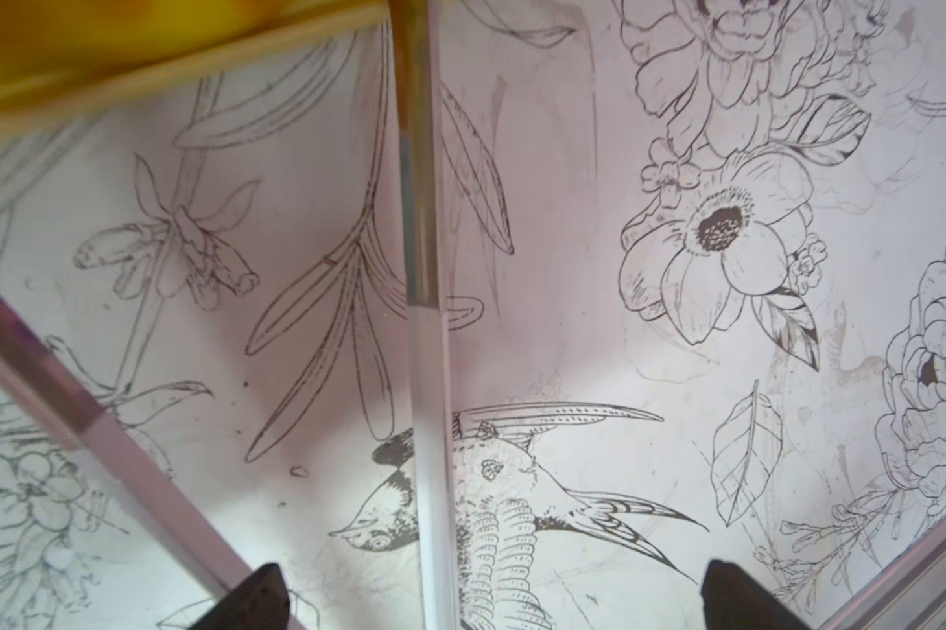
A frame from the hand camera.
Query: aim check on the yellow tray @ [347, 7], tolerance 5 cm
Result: nope
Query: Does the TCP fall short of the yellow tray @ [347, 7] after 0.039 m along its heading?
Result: yep
